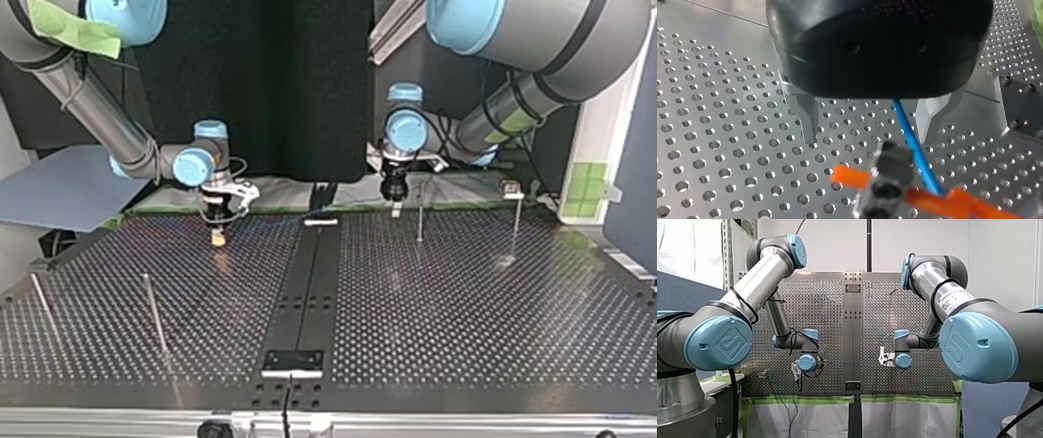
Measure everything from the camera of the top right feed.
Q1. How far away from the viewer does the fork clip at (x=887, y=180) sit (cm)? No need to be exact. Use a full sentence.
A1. The fork clip at (x=887, y=180) is at a depth of 4 centimetres.

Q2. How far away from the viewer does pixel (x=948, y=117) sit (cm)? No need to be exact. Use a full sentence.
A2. Pixel (x=948, y=117) is at a depth of 32 centimetres.

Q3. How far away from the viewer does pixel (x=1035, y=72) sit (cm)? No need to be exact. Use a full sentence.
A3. Pixel (x=1035, y=72) is at a depth of 42 centimetres.

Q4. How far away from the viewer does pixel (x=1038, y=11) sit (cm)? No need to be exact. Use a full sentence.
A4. Pixel (x=1038, y=11) is at a depth of 59 centimetres.

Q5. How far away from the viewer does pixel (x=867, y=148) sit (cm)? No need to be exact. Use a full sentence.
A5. Pixel (x=867, y=148) is at a depth of 26 centimetres.

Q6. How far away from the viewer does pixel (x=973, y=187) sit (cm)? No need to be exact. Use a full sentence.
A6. Pixel (x=973, y=187) is at a depth of 26 centimetres.

